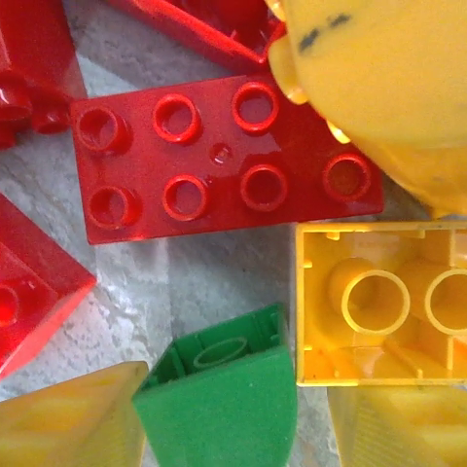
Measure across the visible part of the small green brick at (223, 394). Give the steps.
Physical span ≈ 3.1 cm
Edges: (137, 410), (295, 382)
Span in the image = √((295 - 137)² + (410 - 382)²) = 160 px
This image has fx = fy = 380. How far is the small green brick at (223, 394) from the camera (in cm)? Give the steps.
Depth = focal length × physical span / span in the image = 380 × 3.1 / 160 = 7.4 cm
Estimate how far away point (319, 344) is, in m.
0.088
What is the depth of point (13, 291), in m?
0.081
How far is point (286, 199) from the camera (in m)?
0.079
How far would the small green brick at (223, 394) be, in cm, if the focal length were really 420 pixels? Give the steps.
Depth = focal length × physical span / span in the image = 420 × 3.1 / 160 = 8.1 cm
